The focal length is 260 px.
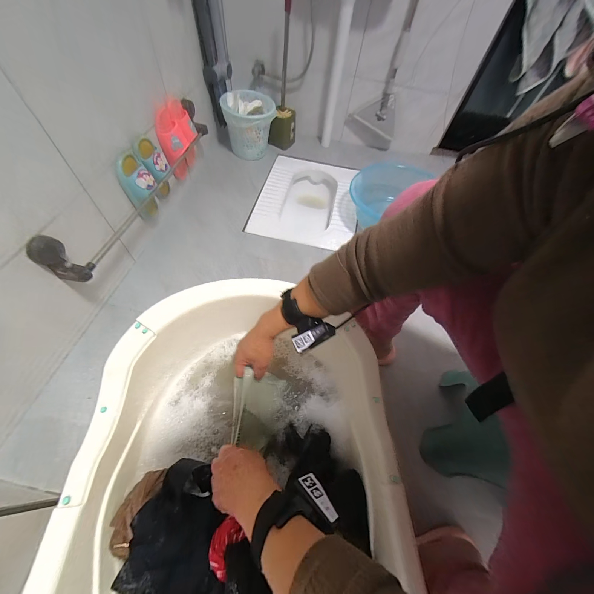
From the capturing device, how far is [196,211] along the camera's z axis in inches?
38.23

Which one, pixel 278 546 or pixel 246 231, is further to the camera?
pixel 246 231

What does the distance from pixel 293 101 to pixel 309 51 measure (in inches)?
7.56

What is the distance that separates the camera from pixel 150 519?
1.253ft

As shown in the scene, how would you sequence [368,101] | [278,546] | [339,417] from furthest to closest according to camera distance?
[368,101], [339,417], [278,546]

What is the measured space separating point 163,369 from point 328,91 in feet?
4.70

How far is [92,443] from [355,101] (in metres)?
1.55

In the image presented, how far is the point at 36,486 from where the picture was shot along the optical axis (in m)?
0.53

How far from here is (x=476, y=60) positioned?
3.515 ft

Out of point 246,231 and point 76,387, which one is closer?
point 76,387

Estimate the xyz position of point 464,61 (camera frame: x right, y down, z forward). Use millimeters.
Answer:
(676, -949, 1033)

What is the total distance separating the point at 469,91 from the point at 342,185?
2.408 feet

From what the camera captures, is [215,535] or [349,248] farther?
[215,535]

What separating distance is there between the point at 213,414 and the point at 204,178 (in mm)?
903

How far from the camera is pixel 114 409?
45.6 cm

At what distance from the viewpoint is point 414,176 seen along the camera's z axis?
1.10 meters

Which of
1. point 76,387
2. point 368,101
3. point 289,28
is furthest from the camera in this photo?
point 368,101

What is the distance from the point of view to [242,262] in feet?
3.08

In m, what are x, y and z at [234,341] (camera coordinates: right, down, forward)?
(-0.161, 0.114, 0.661)

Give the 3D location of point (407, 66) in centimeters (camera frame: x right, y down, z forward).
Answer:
(49.8, -103.2, 115.1)

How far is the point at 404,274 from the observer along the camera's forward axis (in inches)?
12.08

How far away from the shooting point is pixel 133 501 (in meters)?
0.42

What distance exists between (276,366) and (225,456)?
10.08 inches
